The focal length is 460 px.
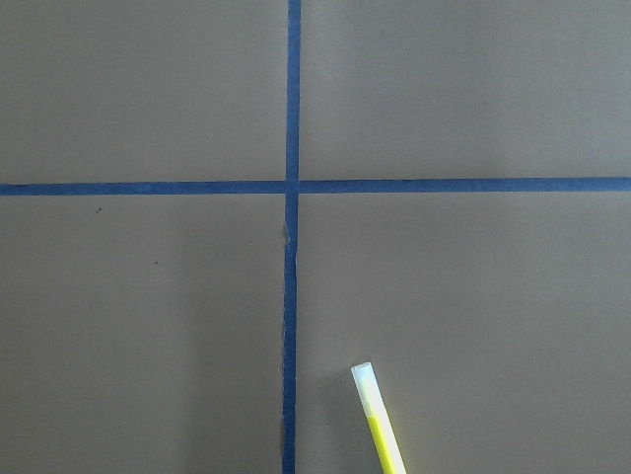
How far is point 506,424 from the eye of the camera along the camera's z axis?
0.334 metres

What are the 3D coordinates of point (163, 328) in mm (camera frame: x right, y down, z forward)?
(-122, 74, 362)

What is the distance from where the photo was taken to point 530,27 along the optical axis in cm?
34.4

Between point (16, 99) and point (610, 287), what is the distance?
0.494m

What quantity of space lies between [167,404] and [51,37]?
0.318 meters

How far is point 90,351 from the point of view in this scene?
14.46 inches

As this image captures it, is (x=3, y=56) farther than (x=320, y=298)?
Yes

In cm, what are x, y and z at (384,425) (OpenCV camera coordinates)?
(4.9, 13.9, 33.4)

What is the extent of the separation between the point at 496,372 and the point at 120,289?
29.7cm

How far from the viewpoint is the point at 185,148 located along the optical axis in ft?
1.201

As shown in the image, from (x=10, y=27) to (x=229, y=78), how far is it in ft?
0.654

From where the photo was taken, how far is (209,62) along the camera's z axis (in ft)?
1.204

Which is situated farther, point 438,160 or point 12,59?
point 12,59

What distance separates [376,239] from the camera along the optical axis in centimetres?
34.8

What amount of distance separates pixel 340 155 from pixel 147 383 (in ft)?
0.773

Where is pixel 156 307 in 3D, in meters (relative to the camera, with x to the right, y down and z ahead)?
(-0.128, 0.057, 0.363)

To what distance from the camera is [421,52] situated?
351 mm

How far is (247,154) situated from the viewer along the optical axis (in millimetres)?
361

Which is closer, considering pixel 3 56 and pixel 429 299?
pixel 429 299

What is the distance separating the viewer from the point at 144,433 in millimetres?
360

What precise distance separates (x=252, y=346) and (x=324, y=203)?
0.124 m
